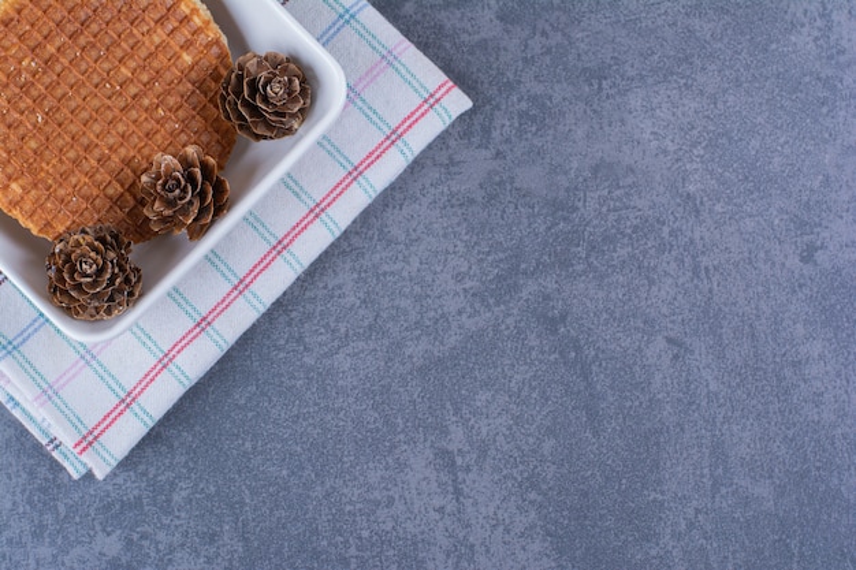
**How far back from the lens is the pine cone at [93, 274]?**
Estimated at 46 centimetres.

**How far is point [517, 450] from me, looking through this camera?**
55 centimetres, roughly.

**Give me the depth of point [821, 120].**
It's 55 centimetres away.

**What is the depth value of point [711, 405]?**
Somewhere near 55 centimetres.

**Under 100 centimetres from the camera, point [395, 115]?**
yes

